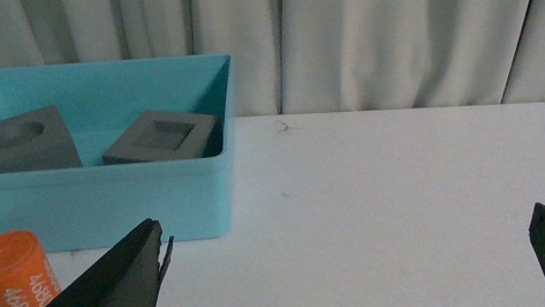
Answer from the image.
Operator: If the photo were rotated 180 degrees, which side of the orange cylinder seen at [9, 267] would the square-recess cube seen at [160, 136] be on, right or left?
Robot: Left
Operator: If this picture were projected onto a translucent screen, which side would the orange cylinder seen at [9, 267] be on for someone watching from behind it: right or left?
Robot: Right
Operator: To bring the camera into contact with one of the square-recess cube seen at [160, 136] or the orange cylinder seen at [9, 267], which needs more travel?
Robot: The square-recess cube
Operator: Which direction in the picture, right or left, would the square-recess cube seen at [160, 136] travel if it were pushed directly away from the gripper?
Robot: Left
